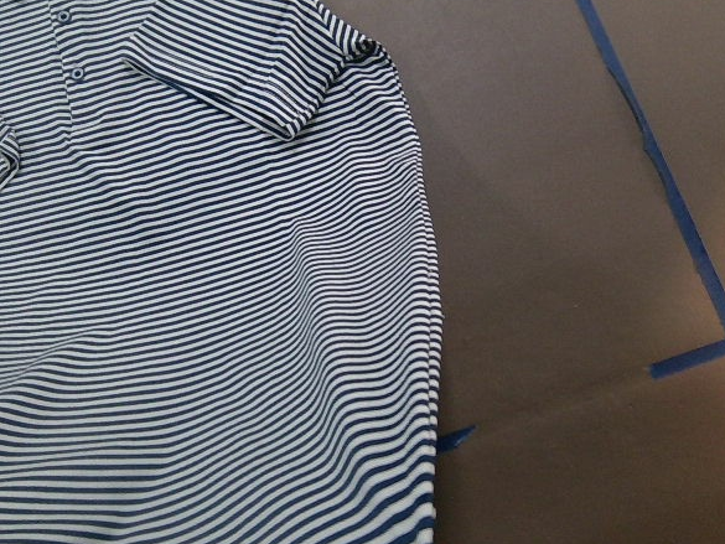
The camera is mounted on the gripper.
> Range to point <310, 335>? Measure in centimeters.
Somewhere near 35.7 cm.
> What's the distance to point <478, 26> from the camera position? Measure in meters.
Around 0.421 m.
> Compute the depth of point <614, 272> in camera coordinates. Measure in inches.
Point <614, 272> sits about 14.9 in away.
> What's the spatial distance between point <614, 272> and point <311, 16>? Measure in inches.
Just about 11.1 in.
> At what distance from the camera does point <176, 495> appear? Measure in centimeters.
33.4 cm or so.
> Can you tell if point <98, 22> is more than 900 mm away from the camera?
no
